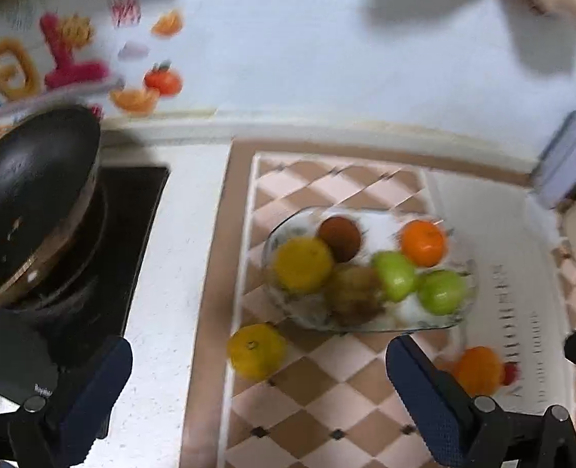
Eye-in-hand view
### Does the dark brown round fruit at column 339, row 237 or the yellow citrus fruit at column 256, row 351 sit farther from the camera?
The dark brown round fruit.

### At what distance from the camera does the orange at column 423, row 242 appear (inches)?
About 13.9 inches.

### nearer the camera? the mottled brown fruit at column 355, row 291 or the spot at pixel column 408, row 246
The mottled brown fruit at column 355, row 291.

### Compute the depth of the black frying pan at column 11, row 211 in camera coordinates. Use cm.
About 33.3 centimeters.

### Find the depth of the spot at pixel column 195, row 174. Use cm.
About 45.9 centimeters.

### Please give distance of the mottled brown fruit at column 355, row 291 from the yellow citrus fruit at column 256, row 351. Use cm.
About 11.1 centimeters.

